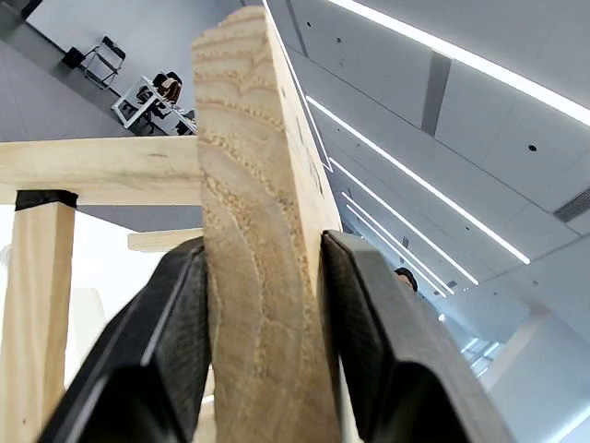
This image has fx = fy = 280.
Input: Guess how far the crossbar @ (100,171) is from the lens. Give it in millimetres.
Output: 122mm
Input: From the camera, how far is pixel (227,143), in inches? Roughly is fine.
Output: 3in
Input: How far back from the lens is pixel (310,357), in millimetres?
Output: 64mm
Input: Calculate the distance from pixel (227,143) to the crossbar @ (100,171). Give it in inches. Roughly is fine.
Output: 3in
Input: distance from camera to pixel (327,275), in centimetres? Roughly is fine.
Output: 8cm
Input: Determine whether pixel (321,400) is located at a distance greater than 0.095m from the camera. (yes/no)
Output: no
